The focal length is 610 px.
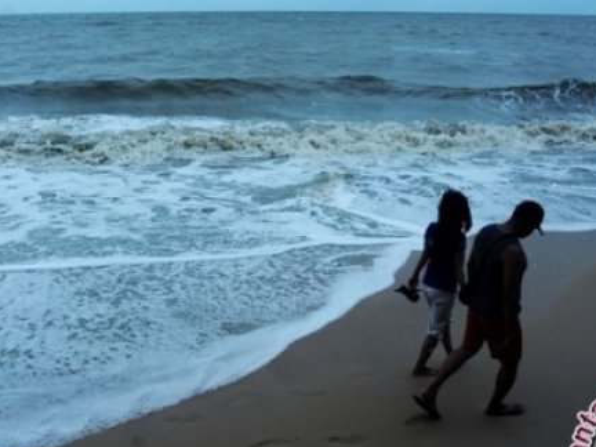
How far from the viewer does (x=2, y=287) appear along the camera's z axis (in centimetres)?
618

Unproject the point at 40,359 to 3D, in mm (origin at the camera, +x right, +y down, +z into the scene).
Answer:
(-2123, 1120, 4920)

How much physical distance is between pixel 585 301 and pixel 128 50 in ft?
106

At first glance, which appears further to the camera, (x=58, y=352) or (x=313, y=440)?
(x=58, y=352)

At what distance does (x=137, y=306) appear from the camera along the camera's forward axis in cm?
585

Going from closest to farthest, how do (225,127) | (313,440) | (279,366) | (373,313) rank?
(313,440)
(279,366)
(373,313)
(225,127)

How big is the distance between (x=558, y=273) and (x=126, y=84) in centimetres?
1828

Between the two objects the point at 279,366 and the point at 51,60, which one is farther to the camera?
the point at 51,60

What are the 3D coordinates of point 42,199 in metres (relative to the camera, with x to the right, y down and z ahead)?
(-4.06, -0.38, 9.47)

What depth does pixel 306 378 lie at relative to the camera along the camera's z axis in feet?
15.5

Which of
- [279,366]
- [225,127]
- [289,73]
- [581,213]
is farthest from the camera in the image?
[289,73]

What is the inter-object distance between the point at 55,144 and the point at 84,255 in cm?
768

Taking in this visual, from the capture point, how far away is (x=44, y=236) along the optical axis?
771 centimetres

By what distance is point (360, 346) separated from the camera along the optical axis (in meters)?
5.24

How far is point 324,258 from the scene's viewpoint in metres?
7.15

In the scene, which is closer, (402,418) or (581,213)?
(402,418)

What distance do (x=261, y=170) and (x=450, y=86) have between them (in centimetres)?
1504

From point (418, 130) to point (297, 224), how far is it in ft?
28.7

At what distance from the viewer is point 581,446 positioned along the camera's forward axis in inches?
154

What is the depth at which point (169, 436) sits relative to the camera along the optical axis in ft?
13.1

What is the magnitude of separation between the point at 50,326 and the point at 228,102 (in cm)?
1561

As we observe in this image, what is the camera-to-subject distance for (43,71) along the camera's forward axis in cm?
2539

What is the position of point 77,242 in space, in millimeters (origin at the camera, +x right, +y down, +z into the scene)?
(-2767, 233, 7528)
